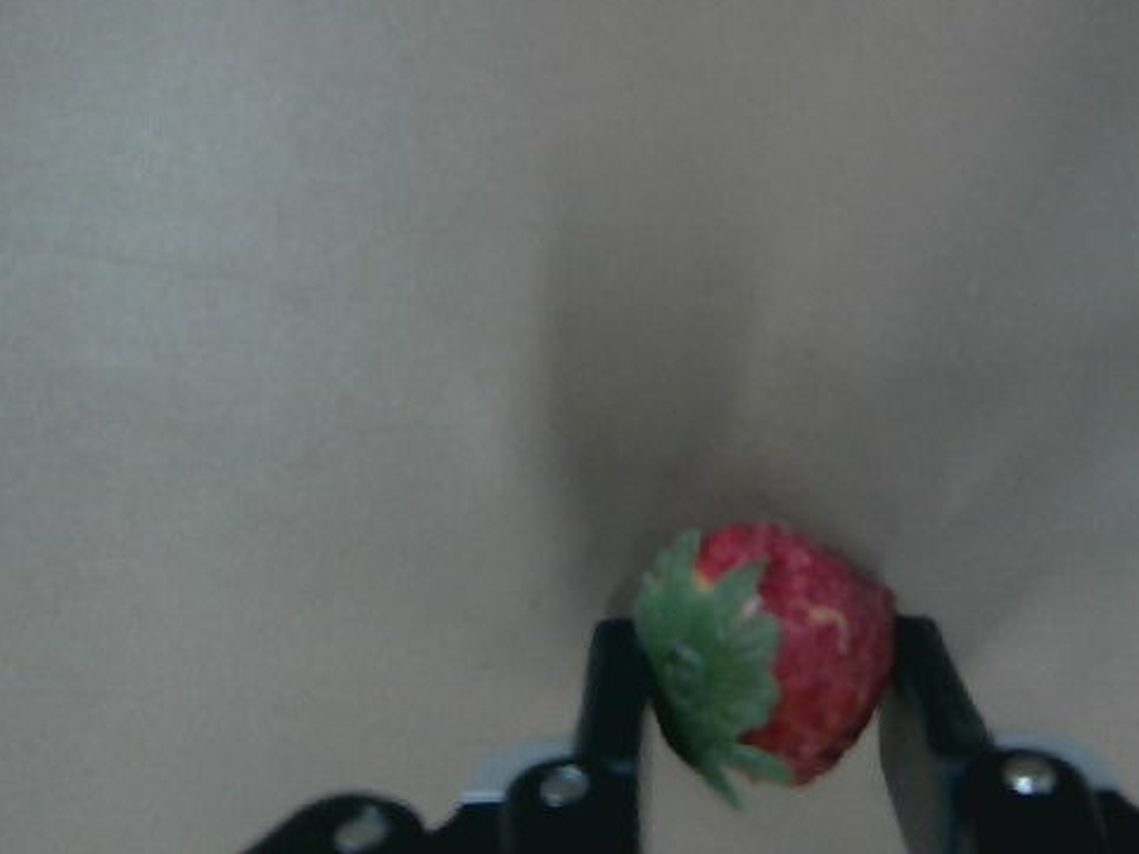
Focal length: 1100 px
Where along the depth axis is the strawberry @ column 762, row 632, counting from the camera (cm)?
13.1 cm
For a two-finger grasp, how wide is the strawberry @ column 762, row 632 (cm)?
3.1 cm
